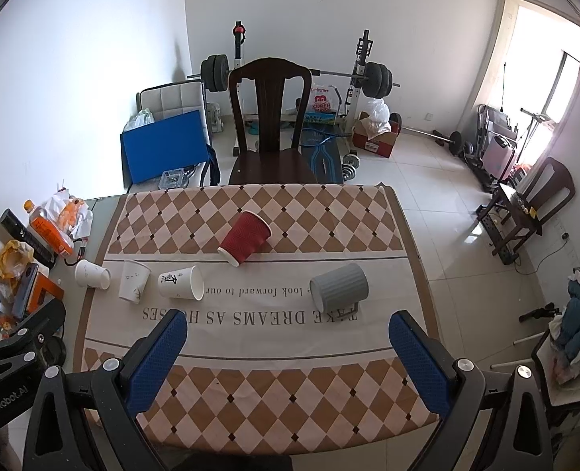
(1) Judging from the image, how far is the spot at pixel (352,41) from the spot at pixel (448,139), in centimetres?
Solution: ~164.6 centimetres.
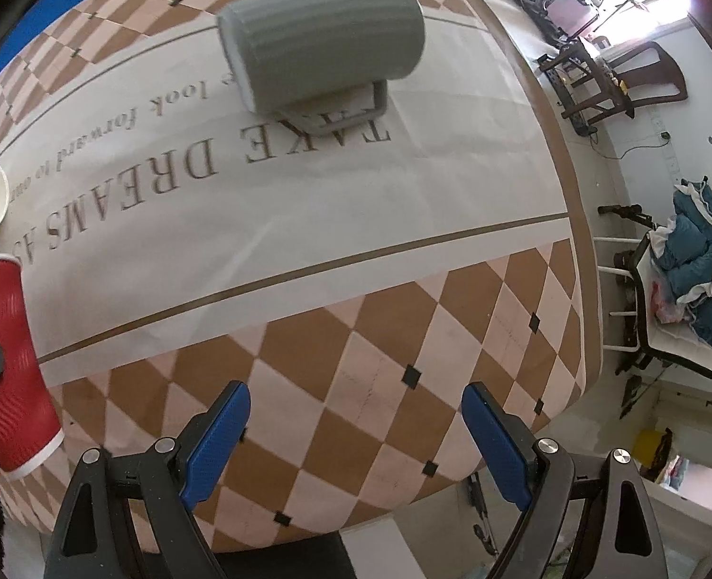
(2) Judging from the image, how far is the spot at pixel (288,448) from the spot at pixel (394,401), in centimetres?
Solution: ~8.0 centimetres.
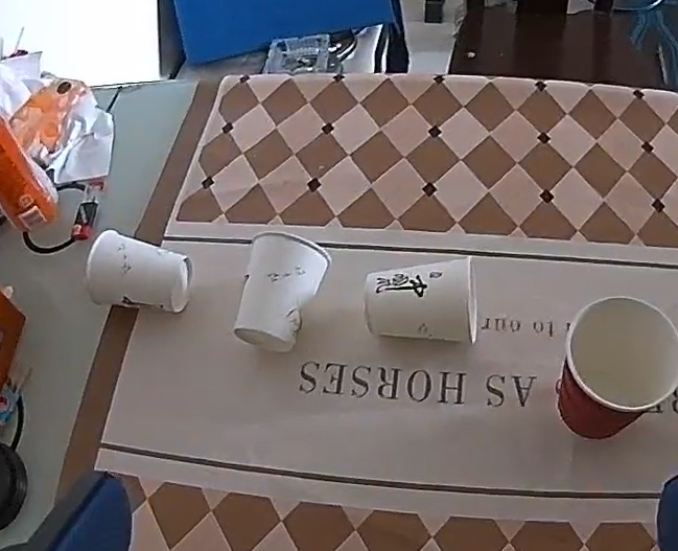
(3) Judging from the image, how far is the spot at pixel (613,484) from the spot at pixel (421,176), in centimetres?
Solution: ~37.1 centimetres.
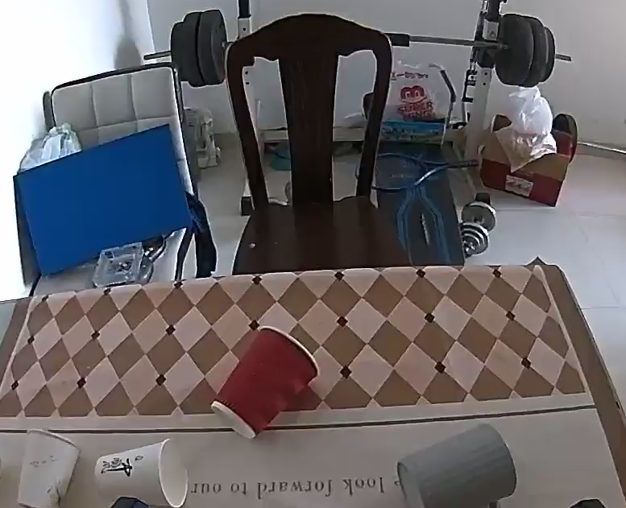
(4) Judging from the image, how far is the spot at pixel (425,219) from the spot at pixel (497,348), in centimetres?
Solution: ~123.8 centimetres.
